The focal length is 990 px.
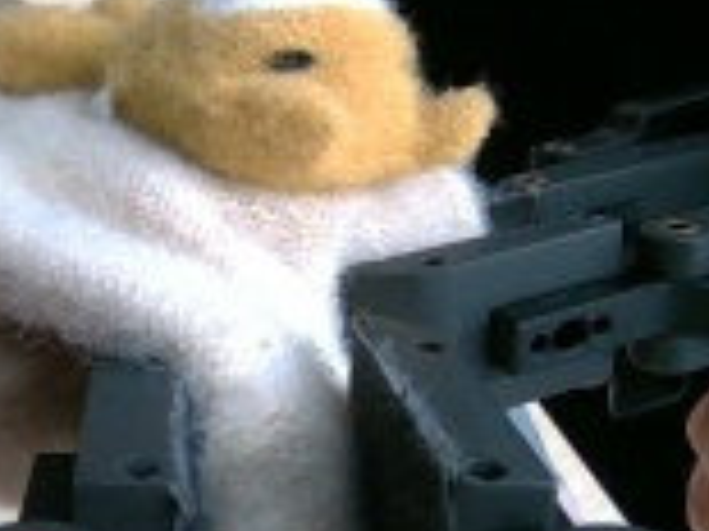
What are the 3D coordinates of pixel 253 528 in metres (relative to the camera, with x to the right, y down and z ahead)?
(-0.009, 0.024, 0.088)

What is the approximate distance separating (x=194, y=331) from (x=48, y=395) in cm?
2.3

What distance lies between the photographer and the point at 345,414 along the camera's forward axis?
96 millimetres

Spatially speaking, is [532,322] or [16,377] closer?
[16,377]

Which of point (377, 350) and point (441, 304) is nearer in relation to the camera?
point (377, 350)

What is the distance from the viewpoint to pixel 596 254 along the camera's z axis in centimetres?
14.8

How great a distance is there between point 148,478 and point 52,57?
7.7 cm

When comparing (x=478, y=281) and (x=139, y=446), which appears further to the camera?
(x=478, y=281)

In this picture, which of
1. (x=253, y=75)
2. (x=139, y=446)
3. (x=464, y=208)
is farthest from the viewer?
(x=464, y=208)

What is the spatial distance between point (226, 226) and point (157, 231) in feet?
0.050

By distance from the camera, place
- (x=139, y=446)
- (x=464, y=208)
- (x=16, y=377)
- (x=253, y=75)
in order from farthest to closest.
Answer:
(x=464, y=208) > (x=253, y=75) > (x=16, y=377) > (x=139, y=446)

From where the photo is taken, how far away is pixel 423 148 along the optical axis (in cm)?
14.3

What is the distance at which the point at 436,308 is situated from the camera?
0.134 meters

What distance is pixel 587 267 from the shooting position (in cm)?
14.7

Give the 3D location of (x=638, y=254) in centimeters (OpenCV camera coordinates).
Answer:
(3.9, -0.1, 15.0)

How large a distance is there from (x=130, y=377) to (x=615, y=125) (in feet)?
0.480

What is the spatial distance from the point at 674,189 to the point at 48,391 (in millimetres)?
125

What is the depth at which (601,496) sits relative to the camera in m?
0.646

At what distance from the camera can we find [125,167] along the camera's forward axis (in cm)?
11.9

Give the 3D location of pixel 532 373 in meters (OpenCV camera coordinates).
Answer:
(0.024, 0.015, 0.142)

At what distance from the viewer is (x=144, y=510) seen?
0.071 meters

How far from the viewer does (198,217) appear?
11.4 cm
